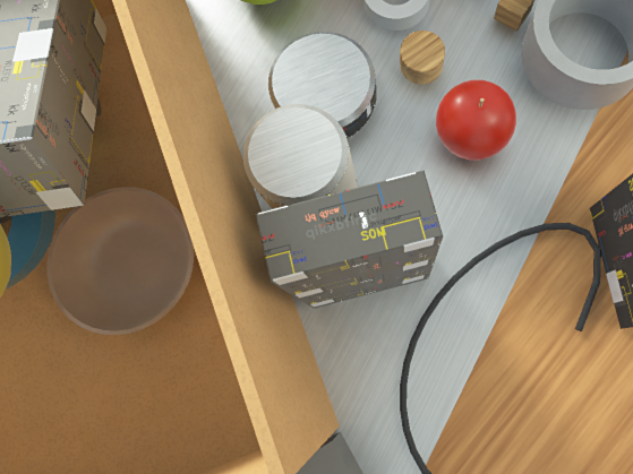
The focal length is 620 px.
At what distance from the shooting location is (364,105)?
477mm

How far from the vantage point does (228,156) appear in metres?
0.439

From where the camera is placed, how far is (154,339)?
1.617ft

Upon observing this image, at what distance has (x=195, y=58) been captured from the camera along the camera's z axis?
46.9cm

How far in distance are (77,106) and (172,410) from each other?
235mm

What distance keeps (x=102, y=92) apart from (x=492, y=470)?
17.17 inches

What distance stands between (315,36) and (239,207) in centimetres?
17.4

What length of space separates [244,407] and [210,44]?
0.998 ft

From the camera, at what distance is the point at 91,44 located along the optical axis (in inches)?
16.17

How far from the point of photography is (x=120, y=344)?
0.496 metres

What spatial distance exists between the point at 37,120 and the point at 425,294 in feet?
0.949

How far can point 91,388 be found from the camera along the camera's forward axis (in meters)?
0.492

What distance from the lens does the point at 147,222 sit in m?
0.506

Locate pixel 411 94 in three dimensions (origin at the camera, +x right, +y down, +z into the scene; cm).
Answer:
(7.9, -11.8, 50.8)

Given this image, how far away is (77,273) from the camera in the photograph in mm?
498

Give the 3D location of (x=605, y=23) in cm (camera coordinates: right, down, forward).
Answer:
(24.1, -17.9, 49.9)

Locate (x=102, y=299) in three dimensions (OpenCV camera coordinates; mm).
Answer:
(-165, 48, 497)
